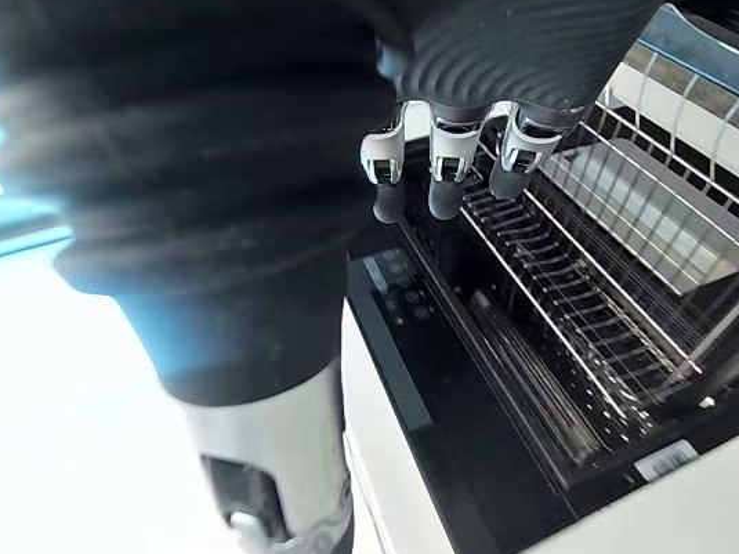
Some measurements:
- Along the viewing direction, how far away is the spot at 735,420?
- 37.0 centimeters
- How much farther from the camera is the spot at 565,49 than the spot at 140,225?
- 2.0 centimeters
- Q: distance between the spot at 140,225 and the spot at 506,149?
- 13.0 centimeters
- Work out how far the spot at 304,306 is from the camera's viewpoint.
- 6.3 centimeters
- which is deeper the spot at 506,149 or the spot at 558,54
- The spot at 506,149
